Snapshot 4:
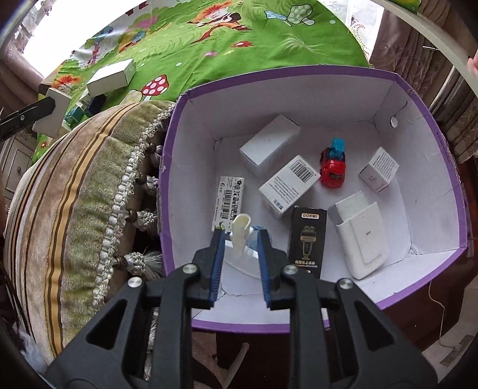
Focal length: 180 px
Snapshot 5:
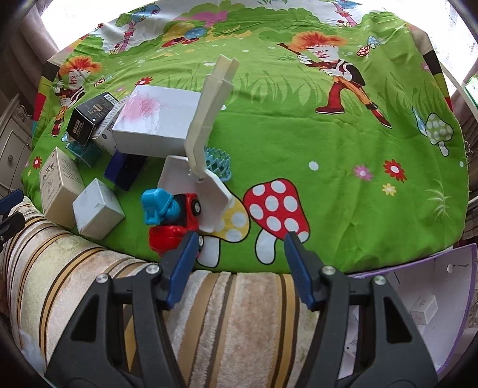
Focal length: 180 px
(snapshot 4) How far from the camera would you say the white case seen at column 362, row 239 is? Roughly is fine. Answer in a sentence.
The distance between the lens and the white case seen at column 362, row 239 is 170 millimeters.
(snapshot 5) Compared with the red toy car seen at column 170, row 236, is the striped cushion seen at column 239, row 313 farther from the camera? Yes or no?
no
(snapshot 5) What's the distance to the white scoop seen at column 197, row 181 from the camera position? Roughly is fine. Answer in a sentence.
The white scoop seen at column 197, row 181 is at a depth of 140 millimeters.
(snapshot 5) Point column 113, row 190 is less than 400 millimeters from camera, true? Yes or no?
yes
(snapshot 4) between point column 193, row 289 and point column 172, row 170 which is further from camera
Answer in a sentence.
Depth comparison of point column 193, row 289 and point column 172, row 170: the farther is point column 172, row 170.
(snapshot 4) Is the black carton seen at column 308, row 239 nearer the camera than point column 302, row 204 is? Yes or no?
yes
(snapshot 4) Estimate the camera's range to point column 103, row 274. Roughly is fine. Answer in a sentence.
Relative to the camera, point column 103, row 274 sits at a depth of 83 millimeters.
